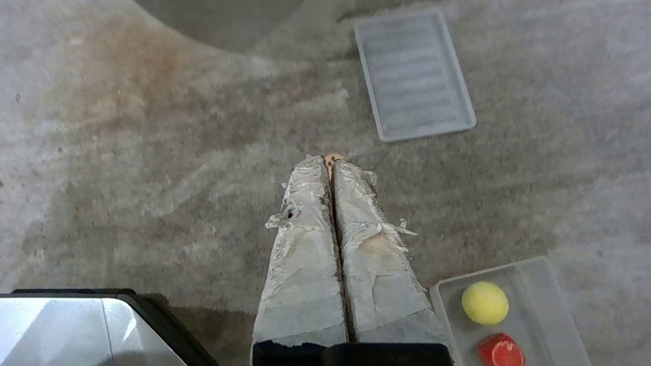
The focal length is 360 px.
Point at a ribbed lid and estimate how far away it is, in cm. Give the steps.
Location: (413, 74)
Opposite edges: (367, 85), (459, 63)
Size in the image = √((459 - 367)² + (85 - 63)²) = 95 px
Real size ≈ 18.4 cm
Depth = focal length · real size / size in the image = 360 · 18.4 / 95 = 69.7 cm
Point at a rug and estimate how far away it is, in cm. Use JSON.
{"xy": [160, 185], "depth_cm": 68.9}
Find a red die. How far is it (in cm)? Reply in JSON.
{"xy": [502, 354], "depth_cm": 53.0}
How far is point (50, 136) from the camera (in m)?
0.732
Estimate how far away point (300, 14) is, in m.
0.766
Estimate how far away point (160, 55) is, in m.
0.763
